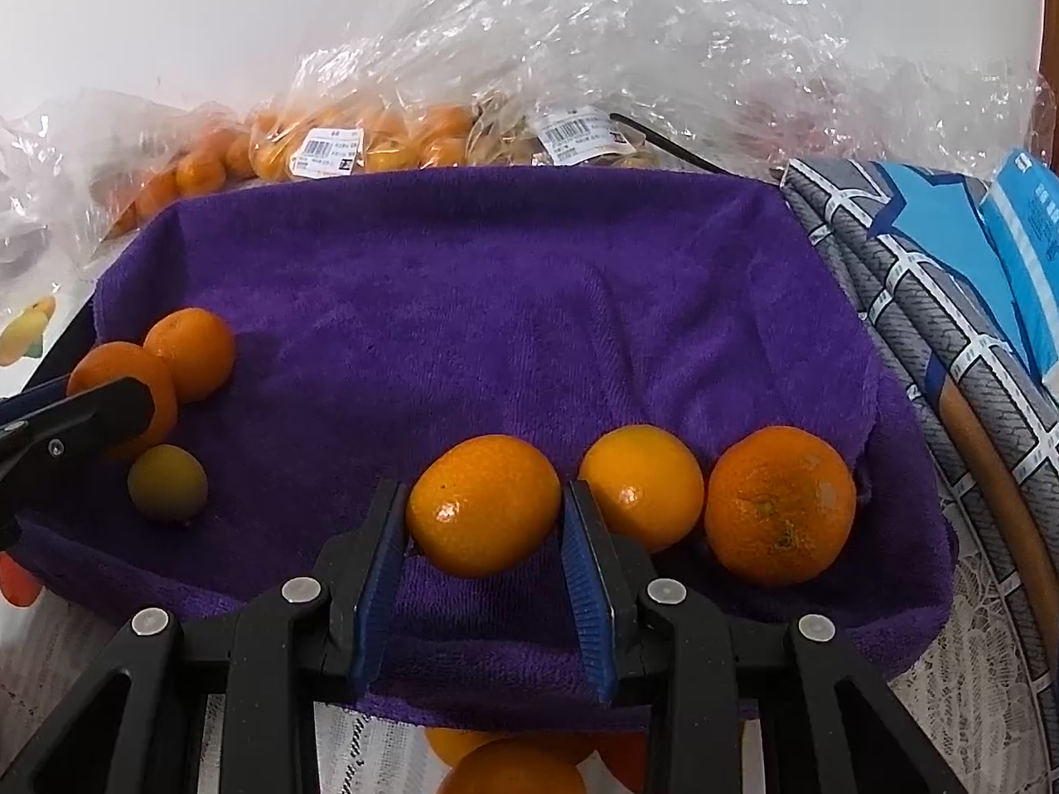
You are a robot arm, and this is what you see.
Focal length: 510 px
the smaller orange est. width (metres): 0.034
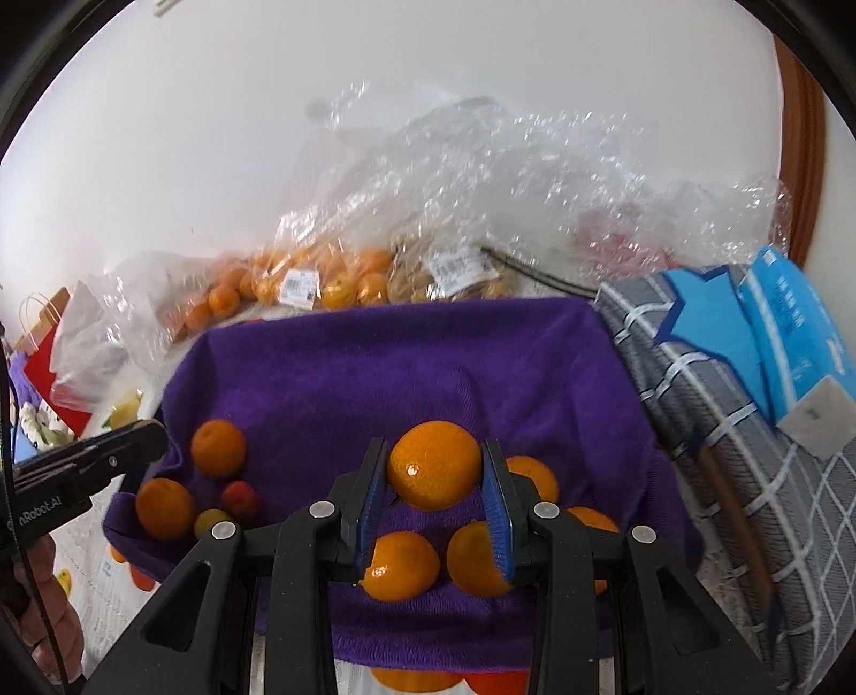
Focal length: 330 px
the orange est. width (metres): 0.032
